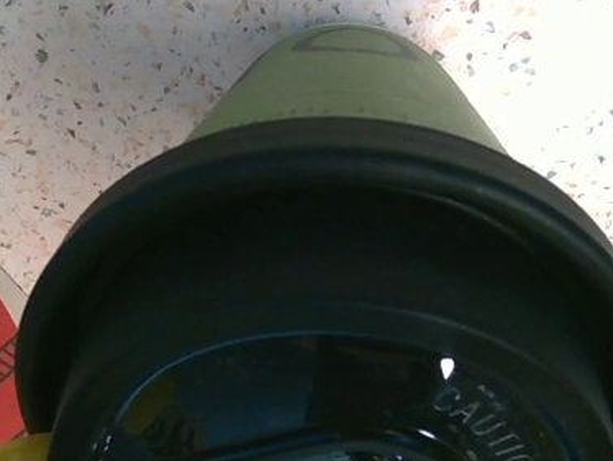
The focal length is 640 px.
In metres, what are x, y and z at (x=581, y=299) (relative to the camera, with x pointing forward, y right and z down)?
(0.076, 0.033, 0.008)

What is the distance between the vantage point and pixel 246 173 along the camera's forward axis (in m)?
0.069

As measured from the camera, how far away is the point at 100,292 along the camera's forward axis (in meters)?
0.080

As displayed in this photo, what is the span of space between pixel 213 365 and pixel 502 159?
0.040 metres

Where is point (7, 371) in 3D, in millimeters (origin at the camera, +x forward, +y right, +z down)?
(205, -95, 45)

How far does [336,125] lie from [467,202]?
1.7 centimetres

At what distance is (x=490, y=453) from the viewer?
7.4cm

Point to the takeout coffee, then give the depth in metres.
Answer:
(358, 118), 0.072 metres

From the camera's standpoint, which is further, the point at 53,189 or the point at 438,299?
the point at 53,189

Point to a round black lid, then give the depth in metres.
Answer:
(341, 383), 0.070 metres

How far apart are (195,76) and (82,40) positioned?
0.032 m

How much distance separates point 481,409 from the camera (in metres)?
0.070

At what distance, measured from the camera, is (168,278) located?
0.071 m

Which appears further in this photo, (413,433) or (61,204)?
(61,204)

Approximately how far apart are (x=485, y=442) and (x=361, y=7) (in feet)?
0.401

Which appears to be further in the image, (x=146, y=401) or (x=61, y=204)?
(x=61, y=204)

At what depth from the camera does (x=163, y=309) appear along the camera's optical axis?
6.8 cm

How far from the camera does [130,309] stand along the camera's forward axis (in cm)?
7.2

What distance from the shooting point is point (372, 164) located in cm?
6.8
